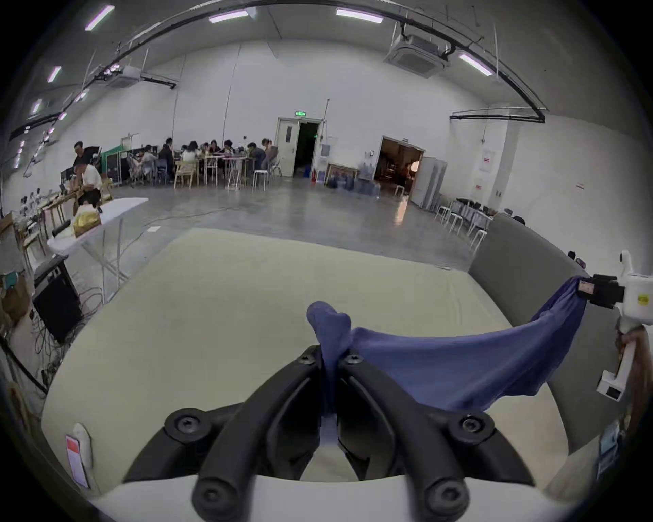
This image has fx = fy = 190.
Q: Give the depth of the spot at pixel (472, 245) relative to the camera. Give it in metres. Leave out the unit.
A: 3.84
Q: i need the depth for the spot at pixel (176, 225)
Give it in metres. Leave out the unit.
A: 2.08
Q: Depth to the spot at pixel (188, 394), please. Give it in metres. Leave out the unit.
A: 0.32
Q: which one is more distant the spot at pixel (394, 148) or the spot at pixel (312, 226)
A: spot at pixel (394, 148)
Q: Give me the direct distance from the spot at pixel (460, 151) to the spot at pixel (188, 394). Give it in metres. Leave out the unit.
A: 8.84
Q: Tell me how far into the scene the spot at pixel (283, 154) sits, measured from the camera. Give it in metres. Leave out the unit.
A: 5.87
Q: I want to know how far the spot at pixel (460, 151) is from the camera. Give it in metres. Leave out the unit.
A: 5.51
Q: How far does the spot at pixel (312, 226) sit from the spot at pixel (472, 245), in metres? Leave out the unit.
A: 3.89
